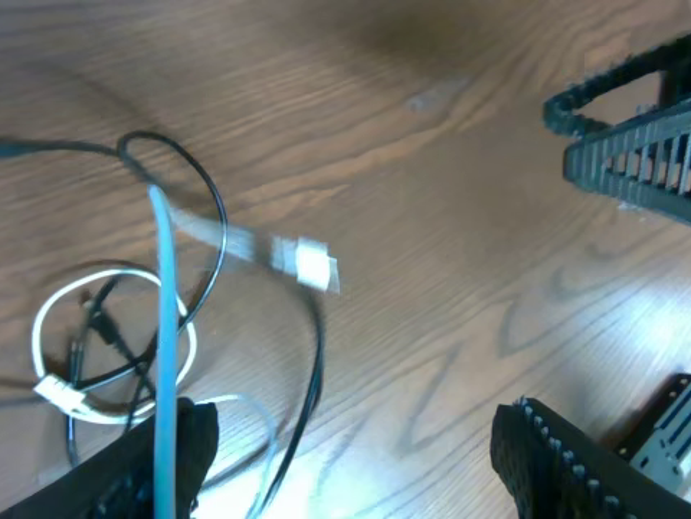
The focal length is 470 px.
Determine whether the surface at column 339, row 273 or the surface at column 601, row 460 is closer to the camera. The surface at column 601, row 460
Judging from the image, how far is the surface at column 601, row 460 from the surface at column 330, row 224? ~0.349 m
How far is the surface at column 51, row 428 from where the picture was taken? ~0.312 m
I need to know: is the surface at column 160, row 183 nearer the camera than the surface at column 359, row 85 is? Yes
Checking: how far is the surface at column 446, row 85 from my camera right now? ~0.476 m
How much distance separates the camera from the surface at column 330, row 224? ~0.407 m
The surface at column 359, row 85 is how far from the surface at column 160, row 183? ~0.201 m
